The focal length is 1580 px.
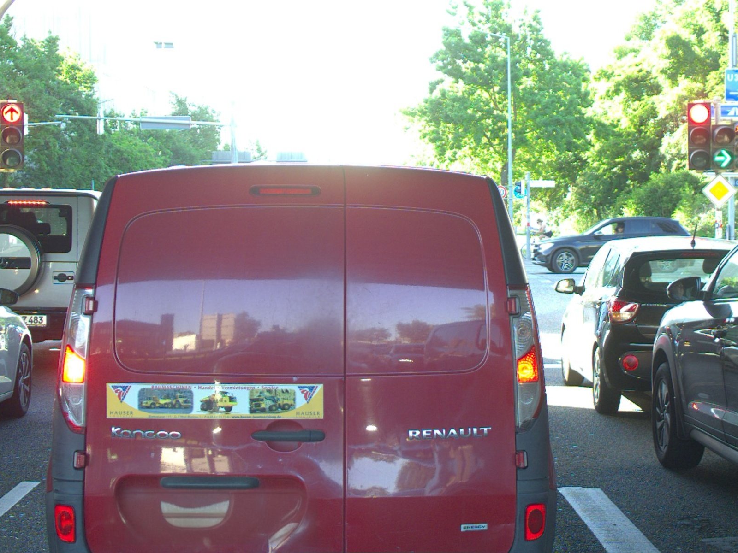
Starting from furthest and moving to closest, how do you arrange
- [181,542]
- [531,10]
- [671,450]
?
[531,10]
[671,450]
[181,542]

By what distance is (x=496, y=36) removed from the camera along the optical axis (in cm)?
7376

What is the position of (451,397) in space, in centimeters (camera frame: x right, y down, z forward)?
(27, 39, 512)

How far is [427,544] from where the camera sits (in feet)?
16.7

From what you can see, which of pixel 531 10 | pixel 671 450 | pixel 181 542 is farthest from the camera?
pixel 531 10

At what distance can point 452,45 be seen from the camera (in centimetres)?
7593

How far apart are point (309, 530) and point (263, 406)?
1.38ft

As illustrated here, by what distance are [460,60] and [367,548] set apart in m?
69.8

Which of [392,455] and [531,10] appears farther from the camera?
[531,10]

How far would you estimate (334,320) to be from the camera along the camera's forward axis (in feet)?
16.6

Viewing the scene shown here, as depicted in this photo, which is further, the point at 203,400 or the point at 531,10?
the point at 531,10

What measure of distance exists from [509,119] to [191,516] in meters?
68.6

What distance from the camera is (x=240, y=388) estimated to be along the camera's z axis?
5064mm

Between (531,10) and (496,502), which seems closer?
(496,502)

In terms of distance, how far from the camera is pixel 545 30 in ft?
238

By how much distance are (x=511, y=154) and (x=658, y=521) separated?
6691cm

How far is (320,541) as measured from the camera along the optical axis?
5081mm

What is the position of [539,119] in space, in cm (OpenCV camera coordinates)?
(777, -712, 7206)

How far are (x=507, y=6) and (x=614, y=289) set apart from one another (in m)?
63.2

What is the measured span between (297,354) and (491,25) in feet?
237

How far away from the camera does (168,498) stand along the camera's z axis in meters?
5.09

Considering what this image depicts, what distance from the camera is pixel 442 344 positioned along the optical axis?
201 inches

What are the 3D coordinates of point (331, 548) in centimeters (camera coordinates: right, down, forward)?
(-12, 86, 505)
